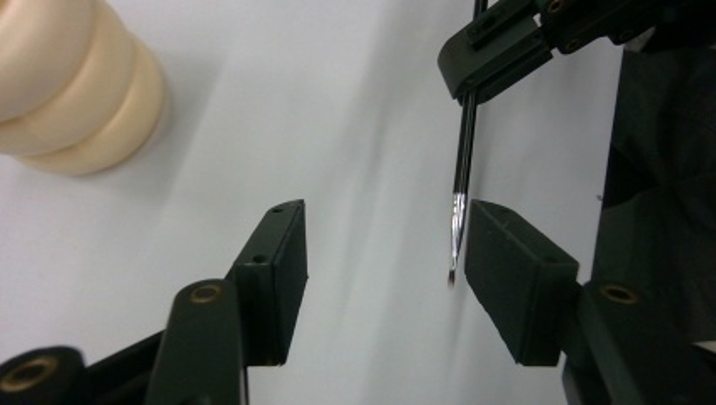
Input: Need to know the nearer one: point (490, 113) or point (485, 275).
[1] point (490, 113)
[2] point (485, 275)
Output: [2] point (485, 275)
Input: What depth does the camera see point (31, 115) at?
[1] 170 mm
[2] 83 mm
Output: [1] 170 mm
Input: Checking: how far is point (198, 230) from my camera right now?
[1] 115 mm
[2] 221 mm
Output: [2] 221 mm
Input: How far would I have to move to get from point (174, 139) to point (485, 275) in a straight line?
[1] 114 mm
[2] 60 mm
[3] 218 mm
[4] 31 mm
Output: [3] 218 mm
Input: Checking: how far is point (262, 233) from my camera right now?
[1] 43 mm
[2] 21 mm
[3] 88 mm
[4] 181 mm
Output: [3] 88 mm
